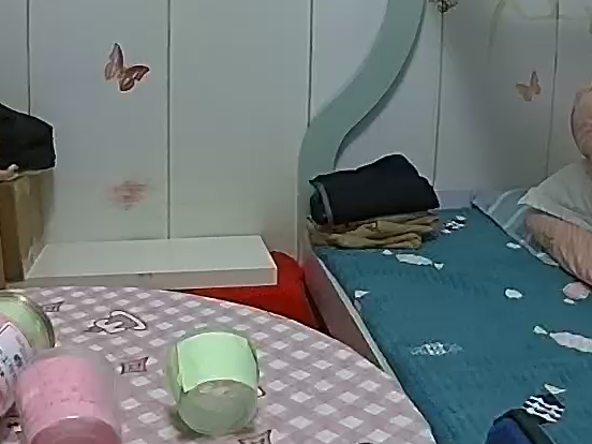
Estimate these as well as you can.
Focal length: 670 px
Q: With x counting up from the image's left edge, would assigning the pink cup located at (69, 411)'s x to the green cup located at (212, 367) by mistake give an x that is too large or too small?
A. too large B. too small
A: B
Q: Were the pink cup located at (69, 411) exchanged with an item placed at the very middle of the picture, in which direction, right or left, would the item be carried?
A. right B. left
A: B
